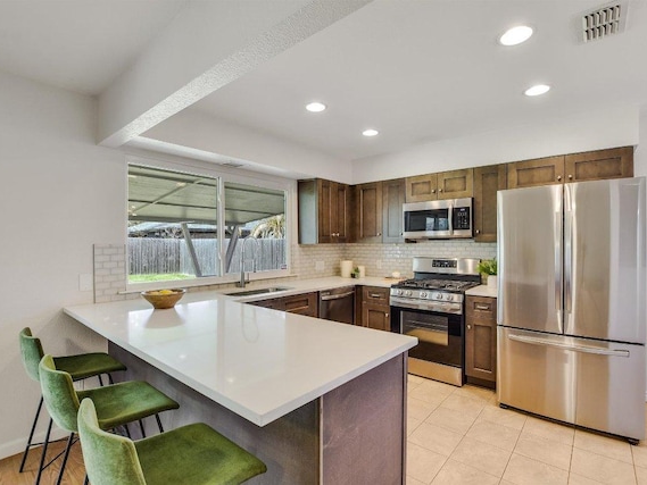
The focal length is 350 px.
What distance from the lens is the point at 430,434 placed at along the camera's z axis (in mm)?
2536

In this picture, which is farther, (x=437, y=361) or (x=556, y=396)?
(x=437, y=361)

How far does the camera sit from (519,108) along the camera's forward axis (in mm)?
2848

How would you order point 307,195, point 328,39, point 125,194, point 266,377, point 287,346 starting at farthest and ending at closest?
point 307,195
point 125,194
point 328,39
point 287,346
point 266,377

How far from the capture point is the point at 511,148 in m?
3.35

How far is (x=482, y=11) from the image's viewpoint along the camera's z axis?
5.42 ft

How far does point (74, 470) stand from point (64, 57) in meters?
2.51

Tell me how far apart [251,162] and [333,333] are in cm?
220

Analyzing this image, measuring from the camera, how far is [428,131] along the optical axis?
11.4ft

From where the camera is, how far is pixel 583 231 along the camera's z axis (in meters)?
2.51

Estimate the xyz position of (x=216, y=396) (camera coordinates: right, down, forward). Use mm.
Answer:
(-340, 494, 1122)

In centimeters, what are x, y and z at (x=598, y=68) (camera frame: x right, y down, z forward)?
(175, -110, 217)

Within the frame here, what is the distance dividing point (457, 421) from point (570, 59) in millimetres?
2622

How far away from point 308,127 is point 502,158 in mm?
1922

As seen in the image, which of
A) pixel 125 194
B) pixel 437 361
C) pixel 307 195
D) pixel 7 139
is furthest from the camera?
pixel 307 195

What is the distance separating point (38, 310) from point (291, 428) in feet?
7.20

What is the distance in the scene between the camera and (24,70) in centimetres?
231

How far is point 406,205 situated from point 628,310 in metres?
2.22

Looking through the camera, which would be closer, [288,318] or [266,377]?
[266,377]

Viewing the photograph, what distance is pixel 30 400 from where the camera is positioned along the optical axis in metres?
2.43

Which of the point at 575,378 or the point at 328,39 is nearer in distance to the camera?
the point at 328,39

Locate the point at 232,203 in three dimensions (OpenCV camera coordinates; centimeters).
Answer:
(-97, -41, 376)

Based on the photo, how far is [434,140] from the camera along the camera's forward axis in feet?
12.4
